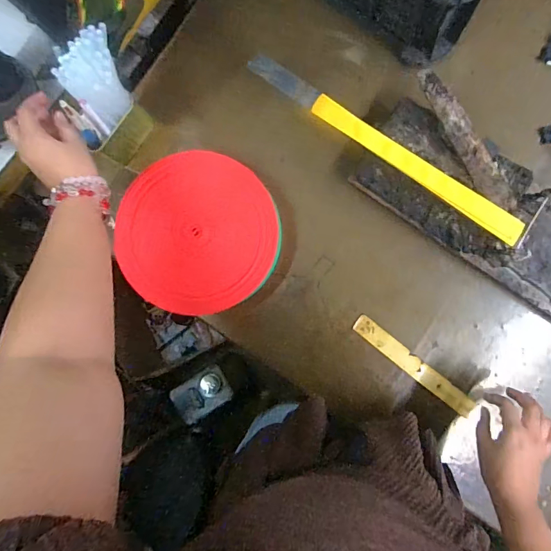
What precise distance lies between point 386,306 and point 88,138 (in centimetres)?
51.3

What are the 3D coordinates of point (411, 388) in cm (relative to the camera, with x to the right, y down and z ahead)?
(20.8, 17.1, 58.6)

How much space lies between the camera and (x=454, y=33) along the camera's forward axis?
0.535 metres

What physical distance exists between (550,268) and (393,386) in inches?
11.36

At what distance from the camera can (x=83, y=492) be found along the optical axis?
271 millimetres

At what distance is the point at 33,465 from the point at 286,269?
41.8 cm

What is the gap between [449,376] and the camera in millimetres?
583

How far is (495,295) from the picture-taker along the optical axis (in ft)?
1.868

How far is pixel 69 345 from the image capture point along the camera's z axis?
0.338 metres

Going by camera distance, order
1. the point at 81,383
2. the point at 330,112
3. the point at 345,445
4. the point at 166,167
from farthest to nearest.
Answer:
the point at 166,167 → the point at 330,112 → the point at 345,445 → the point at 81,383

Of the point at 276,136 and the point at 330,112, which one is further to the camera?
the point at 276,136

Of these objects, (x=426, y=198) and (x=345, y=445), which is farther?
(x=426, y=198)

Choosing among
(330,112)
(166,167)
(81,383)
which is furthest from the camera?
(166,167)

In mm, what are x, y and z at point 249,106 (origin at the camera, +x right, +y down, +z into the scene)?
(-41, -283, 643)

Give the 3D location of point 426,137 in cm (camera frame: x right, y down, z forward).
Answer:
(22.8, -20.7, 55.7)

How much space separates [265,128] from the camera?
2.112 ft

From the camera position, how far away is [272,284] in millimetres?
627

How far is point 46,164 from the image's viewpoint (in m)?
0.467

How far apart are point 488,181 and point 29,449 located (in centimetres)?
55.1

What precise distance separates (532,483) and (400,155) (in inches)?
16.88

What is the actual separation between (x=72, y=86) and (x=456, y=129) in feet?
1.595

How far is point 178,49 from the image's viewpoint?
2.060ft
